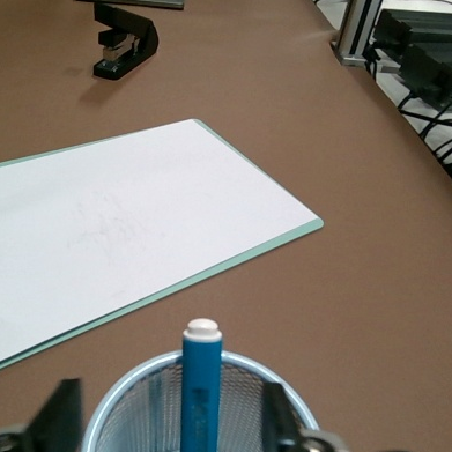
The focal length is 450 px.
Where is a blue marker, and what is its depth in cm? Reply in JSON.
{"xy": [201, 430], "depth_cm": 17.2}
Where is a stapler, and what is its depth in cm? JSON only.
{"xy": [123, 49], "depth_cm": 61.6}
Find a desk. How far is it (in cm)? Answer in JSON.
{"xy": [386, 296], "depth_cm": 35.9}
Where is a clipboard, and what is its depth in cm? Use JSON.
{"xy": [109, 232], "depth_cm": 37.6}
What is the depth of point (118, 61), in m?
0.609
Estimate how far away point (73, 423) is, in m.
0.146
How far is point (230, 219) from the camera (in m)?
0.407
